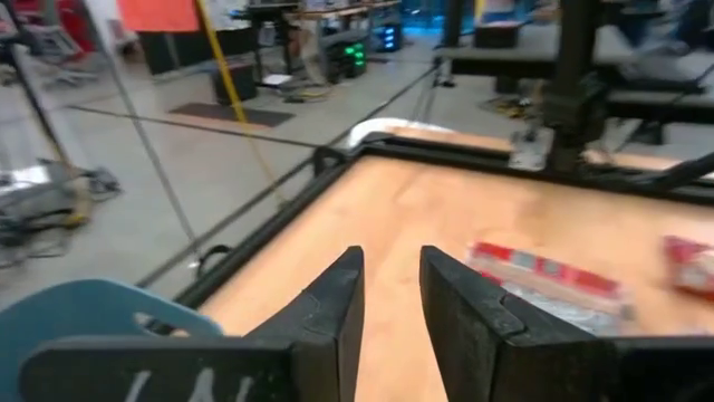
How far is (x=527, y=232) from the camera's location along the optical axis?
1.652ft

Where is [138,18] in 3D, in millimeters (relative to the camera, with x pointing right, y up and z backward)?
(-3018, 2541, -4877)

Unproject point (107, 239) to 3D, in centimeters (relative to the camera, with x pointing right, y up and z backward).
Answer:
(-142.3, -19.7, -201.8)

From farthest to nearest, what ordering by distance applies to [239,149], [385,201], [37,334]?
[239,149], [385,201], [37,334]

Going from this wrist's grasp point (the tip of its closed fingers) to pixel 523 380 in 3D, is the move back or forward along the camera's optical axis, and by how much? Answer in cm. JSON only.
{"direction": "back", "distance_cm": 5.7}

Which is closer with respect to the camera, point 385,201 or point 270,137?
point 385,201

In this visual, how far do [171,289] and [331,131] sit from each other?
2.141 m

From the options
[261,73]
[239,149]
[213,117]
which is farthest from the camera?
[261,73]

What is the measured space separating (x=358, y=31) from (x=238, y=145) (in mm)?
2966

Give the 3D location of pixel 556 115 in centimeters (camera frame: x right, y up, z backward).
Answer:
(30.8, 14.0, -56.2)

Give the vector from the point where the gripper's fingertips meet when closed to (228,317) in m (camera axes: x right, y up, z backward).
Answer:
(-0.153, -0.103, -0.280)

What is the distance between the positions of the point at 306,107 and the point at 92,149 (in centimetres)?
208.0

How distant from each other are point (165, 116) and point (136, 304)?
4.307 meters

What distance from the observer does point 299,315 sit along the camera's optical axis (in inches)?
2.56

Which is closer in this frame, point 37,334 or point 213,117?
point 37,334

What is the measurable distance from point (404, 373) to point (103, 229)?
2.364 m

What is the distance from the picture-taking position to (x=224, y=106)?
13.708 feet

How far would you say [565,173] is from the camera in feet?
2.011

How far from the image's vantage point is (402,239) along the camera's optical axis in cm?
50.0

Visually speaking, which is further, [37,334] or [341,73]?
[341,73]

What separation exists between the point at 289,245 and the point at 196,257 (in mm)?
1561

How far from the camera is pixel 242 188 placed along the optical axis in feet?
8.164

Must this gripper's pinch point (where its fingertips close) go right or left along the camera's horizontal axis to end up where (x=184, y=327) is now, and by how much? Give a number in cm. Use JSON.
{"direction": "left", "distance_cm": 12.9}

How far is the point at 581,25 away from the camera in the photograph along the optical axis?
1.572ft

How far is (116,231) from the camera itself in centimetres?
208.2

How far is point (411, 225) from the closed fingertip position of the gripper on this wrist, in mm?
425

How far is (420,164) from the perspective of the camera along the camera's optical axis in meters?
0.703
